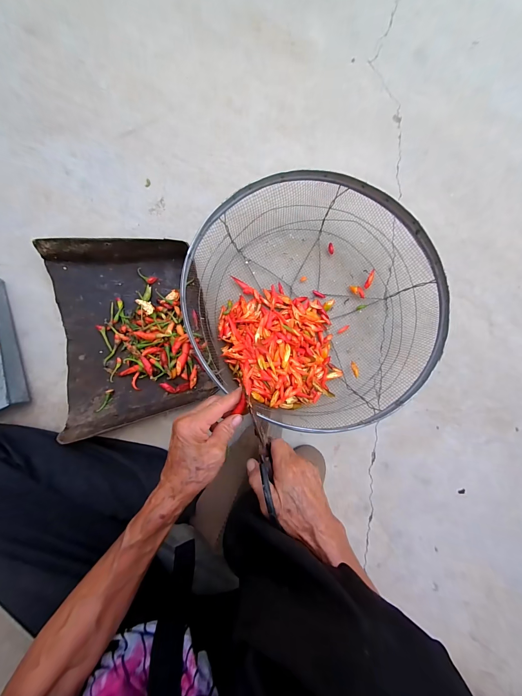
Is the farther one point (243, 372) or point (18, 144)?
point (18, 144)

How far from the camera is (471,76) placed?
70.5cm

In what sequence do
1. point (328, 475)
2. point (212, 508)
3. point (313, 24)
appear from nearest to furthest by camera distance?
1. point (212, 508)
2. point (328, 475)
3. point (313, 24)

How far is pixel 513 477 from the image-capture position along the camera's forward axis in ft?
1.952

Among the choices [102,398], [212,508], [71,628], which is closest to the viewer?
[71,628]

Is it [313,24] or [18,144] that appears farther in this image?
[313,24]

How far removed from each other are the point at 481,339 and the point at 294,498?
56.8 cm

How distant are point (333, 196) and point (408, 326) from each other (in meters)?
0.286

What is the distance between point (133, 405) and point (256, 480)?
0.932ft

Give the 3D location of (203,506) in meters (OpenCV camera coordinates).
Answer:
(-0.094, 0.259, 0.464)

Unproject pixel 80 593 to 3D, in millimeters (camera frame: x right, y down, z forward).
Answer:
(-185, 251, 289)

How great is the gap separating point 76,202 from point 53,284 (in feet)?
0.565

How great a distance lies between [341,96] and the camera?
2.151 ft

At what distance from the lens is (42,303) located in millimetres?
523

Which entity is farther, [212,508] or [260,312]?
[260,312]

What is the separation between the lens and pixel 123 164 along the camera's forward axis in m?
0.577

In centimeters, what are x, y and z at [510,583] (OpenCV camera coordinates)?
(49.3, 46.5, 55.9)

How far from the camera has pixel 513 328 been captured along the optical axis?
63.5 centimetres

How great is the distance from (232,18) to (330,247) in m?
0.567

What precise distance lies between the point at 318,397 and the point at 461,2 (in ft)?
3.538

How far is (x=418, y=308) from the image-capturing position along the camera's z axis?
533 millimetres

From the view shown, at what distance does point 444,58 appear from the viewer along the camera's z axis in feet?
2.301

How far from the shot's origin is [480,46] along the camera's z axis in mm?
715
